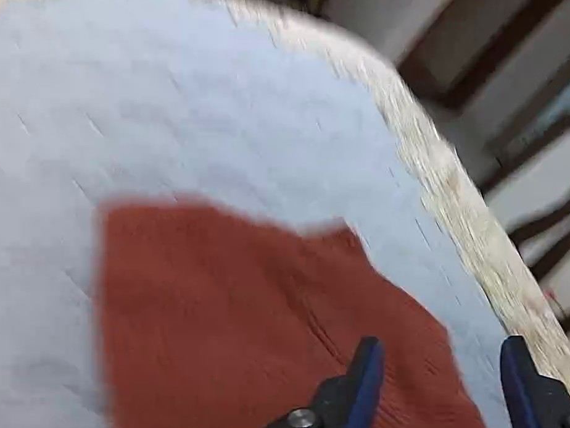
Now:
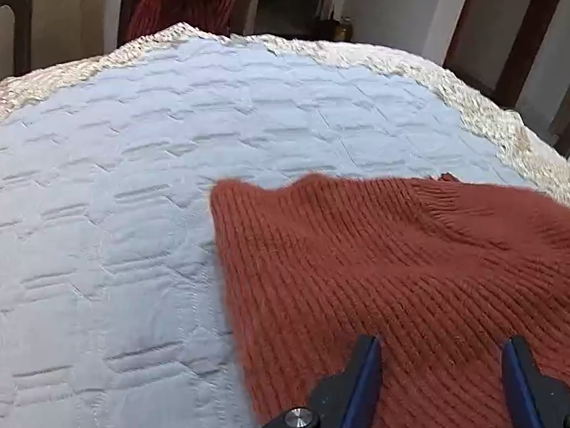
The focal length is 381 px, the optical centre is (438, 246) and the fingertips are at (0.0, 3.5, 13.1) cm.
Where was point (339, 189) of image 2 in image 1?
[227, 228]
